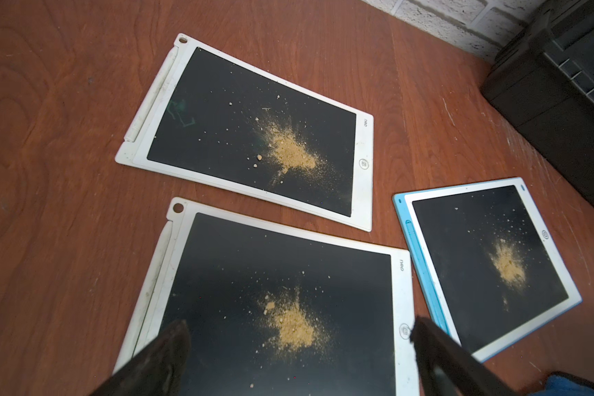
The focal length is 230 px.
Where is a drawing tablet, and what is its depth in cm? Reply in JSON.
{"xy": [228, 128], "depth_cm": 24.0}
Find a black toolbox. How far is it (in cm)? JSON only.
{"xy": [561, 83], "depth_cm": 36.3}
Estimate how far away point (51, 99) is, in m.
0.20
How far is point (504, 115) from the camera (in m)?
0.44
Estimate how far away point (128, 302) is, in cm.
17.0
